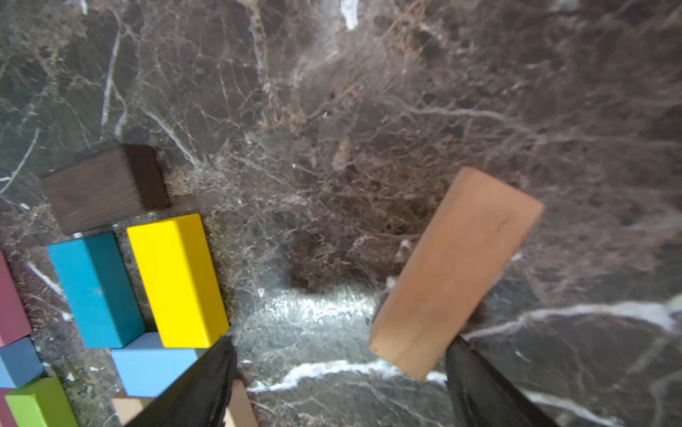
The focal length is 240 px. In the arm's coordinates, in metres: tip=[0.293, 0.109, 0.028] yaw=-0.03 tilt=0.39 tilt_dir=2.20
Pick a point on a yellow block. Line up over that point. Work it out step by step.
Yellow block: at (169, 243)
Spot straight below the gripper: (349, 324)
Error right in the image ≈ -0.080 m
Error up in the image ≈ 0.036 m
Image right, in the arm's axes = (cos(yaw), sin(yaw)) = (cos(-0.03), sin(-0.03)) = (1.000, -0.030)
Image up, in the arm's axes = (-sin(yaw), cos(yaw)) = (0.030, 1.000)
Move = error right × image right + error up × image up = -0.080 × (1.000, -0.030) + 0.036 × (0.030, 1.000) = (-0.079, 0.038) m
New position = tip + move = (0.293, 0.109) + (-0.079, 0.038) = (0.214, 0.147) m
Distance to move = √((-0.079)² + 0.038²) = 0.088 m
Lined up before moving (within 0.02 m)? 0.088 ≥ 0.02, so no
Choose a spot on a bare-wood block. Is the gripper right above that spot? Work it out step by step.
Bare-wood block: at (110, 187)
Spot straight below the gripper: (349, 324)
Error right in the image ≈ -0.111 m
Error up in the image ≈ 0.058 m
Image right, in the arm's axes = (cos(yaw), sin(yaw)) = (cos(-0.03), sin(-0.03)) = (1.000, -0.030)
Image up, in the arm's axes = (-sin(yaw), cos(yaw)) = (0.030, 1.000)
Move = error right × image right + error up × image up = -0.111 × (1.000, -0.030) + 0.058 × (0.030, 1.000) = (-0.109, 0.061) m
New position = tip + move = (0.293, 0.109) + (-0.109, 0.061) = (0.184, 0.170) m
Distance to move = √((-0.109)² + 0.061²) = 0.125 m
Lined up (within 0.02 m)? 0.125 ≥ 0.02, so no
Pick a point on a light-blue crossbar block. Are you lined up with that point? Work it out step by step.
Light-blue crossbar block: at (150, 365)
Spot straight below the gripper: (349, 324)
Error right in the image ≈ -0.106 m
Error up in the image ≈ -0.031 m
Image right, in the arm's axes = (cos(yaw), sin(yaw)) = (cos(-0.03), sin(-0.03)) = (1.000, -0.030)
Image up, in the arm's axes = (-sin(yaw), cos(yaw)) = (0.030, 1.000)
Move = error right × image right + error up × image up = -0.106 × (1.000, -0.030) + (-0.031) × (0.030, 1.000) = (-0.107, -0.028) m
New position = tip + move = (0.293, 0.109) + (-0.107, -0.028) = (0.186, 0.081) m
Distance to move = √((-0.107)² + (-0.028)²) = 0.111 m
Lined up (within 0.02 m)? 0.111 ≥ 0.02, so no
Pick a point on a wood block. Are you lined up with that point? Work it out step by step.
Wood block: at (88, 264)
Spot straight below the gripper: (349, 324)
Error right in the image ≈ -0.137 m
Error up in the image ≈ 0.020 m
Image right, in the arm's axes = (cos(yaw), sin(yaw)) = (cos(-0.03), sin(-0.03)) = (1.000, -0.030)
Image up, in the arm's axes = (-sin(yaw), cos(yaw)) = (0.030, 1.000)
Move = error right × image right + error up × image up = -0.137 × (1.000, -0.030) + 0.020 × (0.030, 1.000) = (-0.136, 0.024) m
New position = tip + move = (0.293, 0.109) + (-0.136, 0.024) = (0.157, 0.133) m
Distance to move = √((-0.136)² + 0.024²) = 0.138 m
Lined up (within 0.02 m)? 0.138 ≥ 0.02, so no
